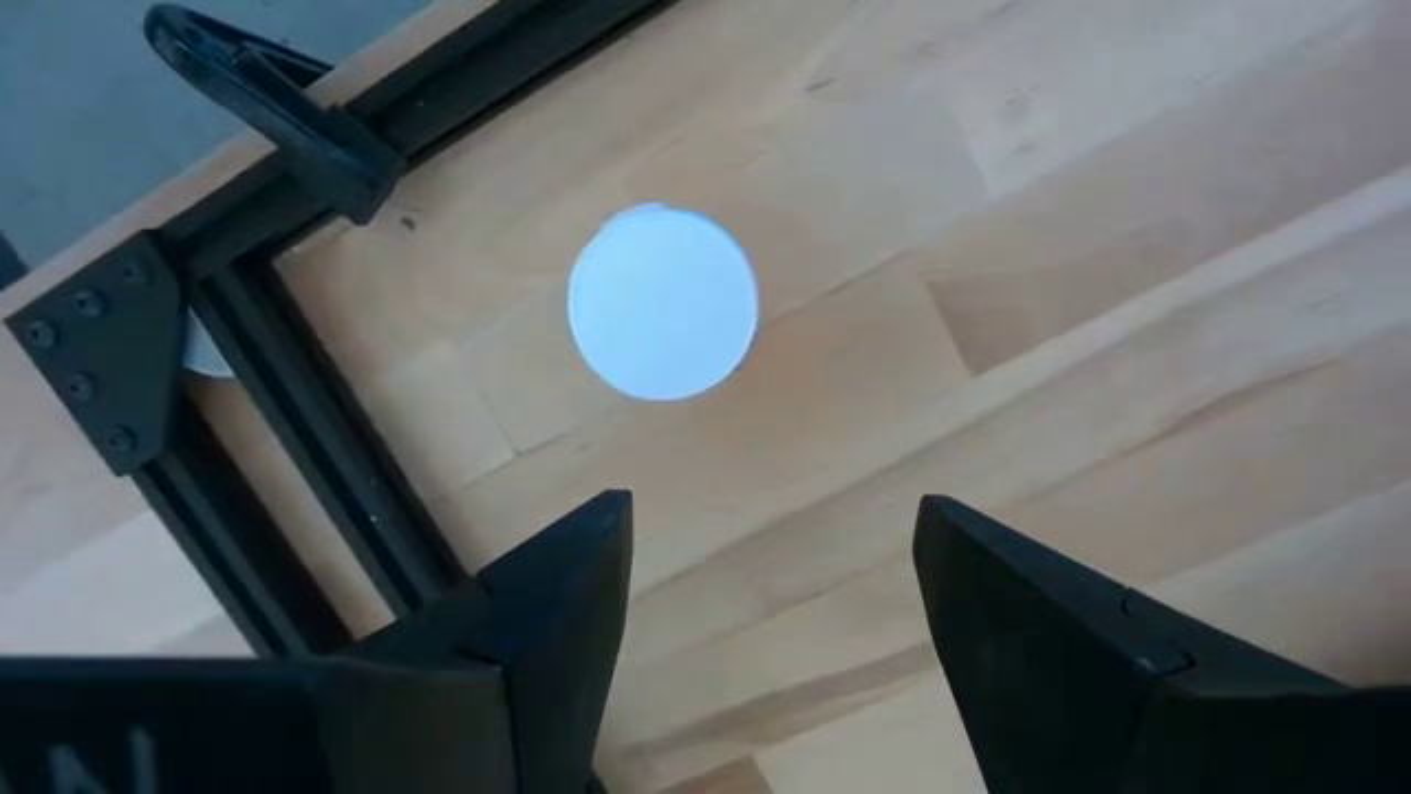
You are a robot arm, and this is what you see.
Query: Tell me the distance from the viewpoint to the white-capped bottle. Reply in plain English.
Result: Looks like 16.7 centimetres.
Query: How wide is the white-capped bottle, for grasping purposes? Reply in plain English.
Result: Somewhere near 4.5 centimetres.
